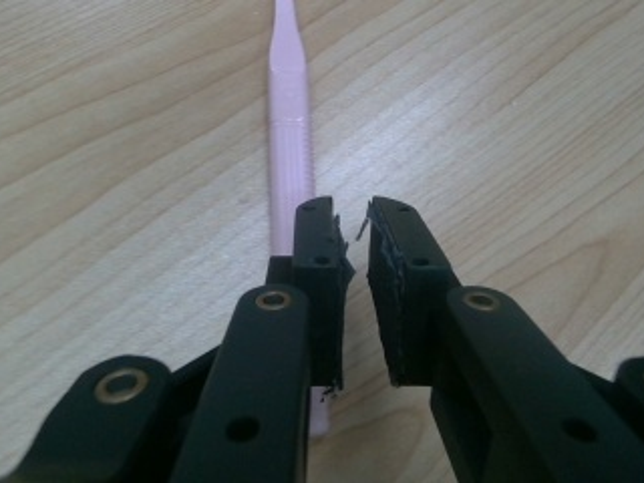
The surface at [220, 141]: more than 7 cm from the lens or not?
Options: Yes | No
Yes

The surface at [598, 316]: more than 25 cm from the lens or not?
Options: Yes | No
No

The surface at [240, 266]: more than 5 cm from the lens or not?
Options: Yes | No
Yes

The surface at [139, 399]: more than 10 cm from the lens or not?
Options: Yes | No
No

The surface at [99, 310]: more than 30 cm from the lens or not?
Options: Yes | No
No

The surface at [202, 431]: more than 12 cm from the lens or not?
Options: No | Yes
No

